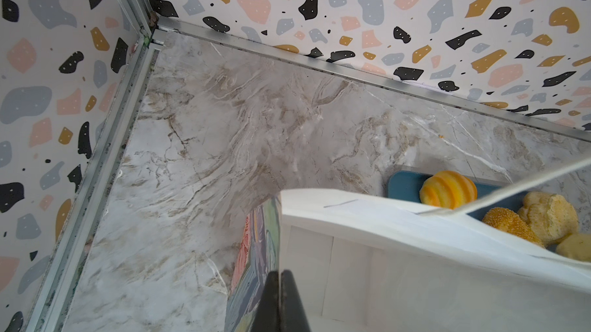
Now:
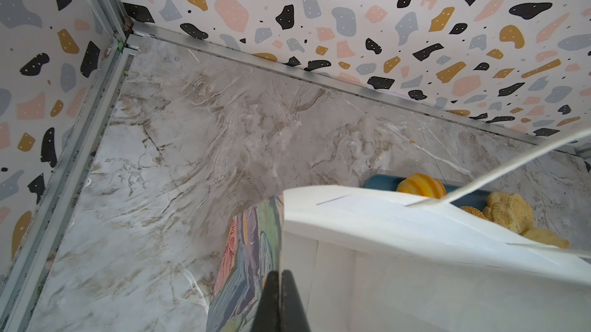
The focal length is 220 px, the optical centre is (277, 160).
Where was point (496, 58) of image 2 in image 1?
[544, 44]
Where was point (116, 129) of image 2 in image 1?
[143, 123]
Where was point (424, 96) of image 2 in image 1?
[456, 87]
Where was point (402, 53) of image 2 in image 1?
[434, 41]
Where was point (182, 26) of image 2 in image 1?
[204, 20]
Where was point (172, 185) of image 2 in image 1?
[196, 178]
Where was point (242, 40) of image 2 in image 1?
[264, 32]
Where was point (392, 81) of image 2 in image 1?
[420, 72]
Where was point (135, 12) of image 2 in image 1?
[160, 7]
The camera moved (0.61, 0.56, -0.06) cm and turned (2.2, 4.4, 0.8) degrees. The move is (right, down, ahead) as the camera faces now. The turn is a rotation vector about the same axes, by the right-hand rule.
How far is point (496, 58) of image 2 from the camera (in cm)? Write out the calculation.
Same point in image 1: (544, 44)
Lens distortion: small, but non-square pixels can throw off triangulation
Estimated depth ~ 40.8 cm
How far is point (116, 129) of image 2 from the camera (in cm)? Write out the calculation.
Same point in image 1: (143, 123)
Lens distortion: small
Corrected for the turn = (143, 123) rotated by (-2.2, -4.4, -0.8) degrees = (119, 132)
Shift in x = 119 - 116 = 3 px, too small to triangulate
Estimated depth ~ 33.0 cm
